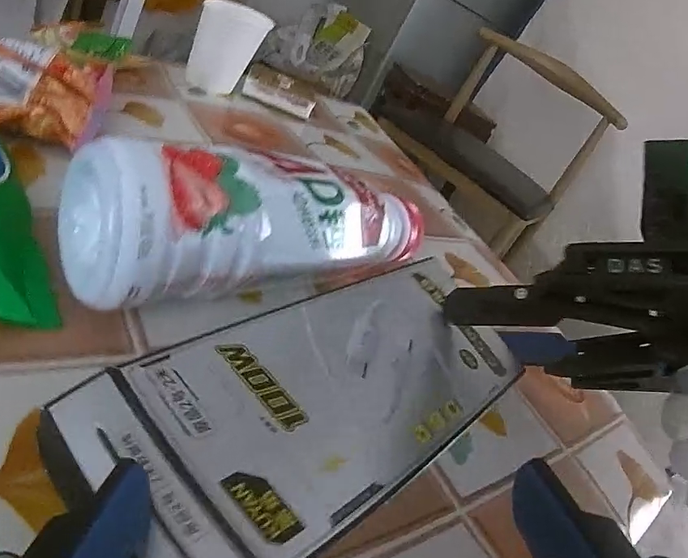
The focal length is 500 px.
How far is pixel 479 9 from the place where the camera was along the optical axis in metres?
1.66

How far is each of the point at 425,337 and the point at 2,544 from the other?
0.17 metres

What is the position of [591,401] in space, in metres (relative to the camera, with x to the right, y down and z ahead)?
(0.168, 0.078, 0.298)

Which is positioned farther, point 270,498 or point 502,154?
point 502,154

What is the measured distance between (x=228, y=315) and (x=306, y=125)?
319 millimetres

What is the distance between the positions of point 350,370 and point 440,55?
1858mm

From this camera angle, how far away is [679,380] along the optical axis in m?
0.17

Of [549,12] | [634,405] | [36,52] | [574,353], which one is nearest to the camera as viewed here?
[574,353]

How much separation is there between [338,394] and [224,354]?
40mm

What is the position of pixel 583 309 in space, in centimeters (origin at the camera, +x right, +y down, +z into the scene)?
(9.7, 1.0, 18.6)

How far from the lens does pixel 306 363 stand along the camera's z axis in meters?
0.17

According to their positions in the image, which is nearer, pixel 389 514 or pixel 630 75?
pixel 389 514

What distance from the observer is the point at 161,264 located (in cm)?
15.6

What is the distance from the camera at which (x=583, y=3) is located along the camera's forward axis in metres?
1.46

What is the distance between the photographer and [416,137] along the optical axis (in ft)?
3.23

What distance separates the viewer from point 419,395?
0.18 metres

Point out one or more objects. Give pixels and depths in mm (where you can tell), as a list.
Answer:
- wooden chair [485,165]: 1038 mm
- white paper cup [228,42]: 410 mm
- flat grey cable box [292,430]
- orange bag [17,83]: 240 mm
- small flat packet [280,95]: 471 mm
- white bottle [228,219]: 172 mm

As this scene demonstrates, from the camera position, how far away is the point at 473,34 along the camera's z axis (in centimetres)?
173.0
